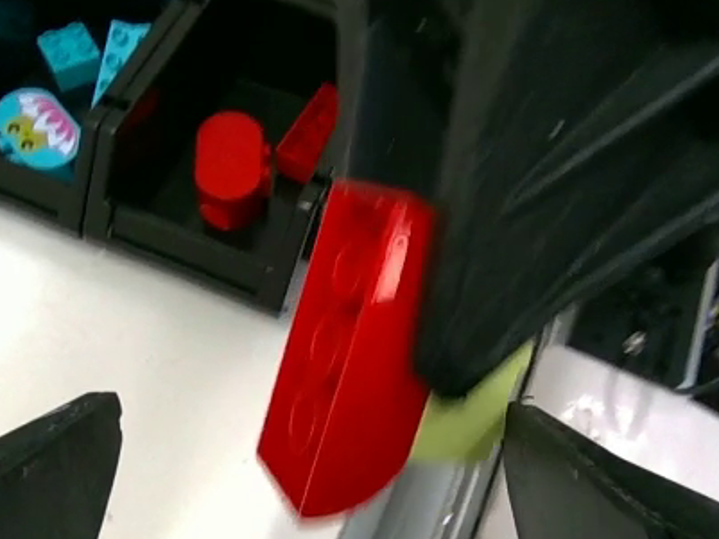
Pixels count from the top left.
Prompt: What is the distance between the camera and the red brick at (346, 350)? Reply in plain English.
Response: That's 12.9 centimeters.

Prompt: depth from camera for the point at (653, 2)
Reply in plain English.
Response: It's 12.4 centimeters away.

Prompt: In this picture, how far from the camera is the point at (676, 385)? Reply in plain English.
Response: It's about 40.9 centimeters away.

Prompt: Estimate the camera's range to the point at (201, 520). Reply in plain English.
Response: The depth is 34.6 centimeters.

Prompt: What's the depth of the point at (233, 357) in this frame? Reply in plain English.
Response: About 39.3 centimeters from the camera.

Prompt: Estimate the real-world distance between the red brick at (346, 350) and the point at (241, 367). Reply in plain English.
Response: Roughly 27.2 centimeters.

